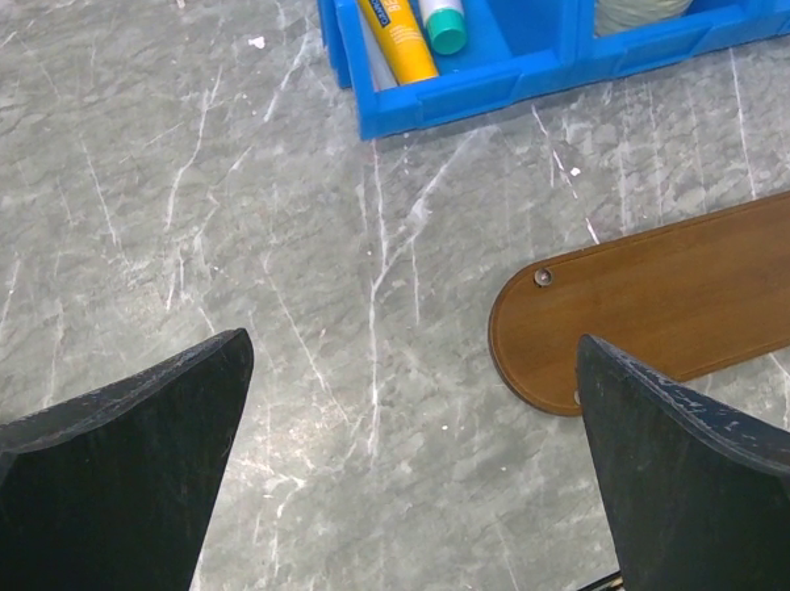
Distance from the fingertips to the yellow tube at column 385, row 20: 34 cm.
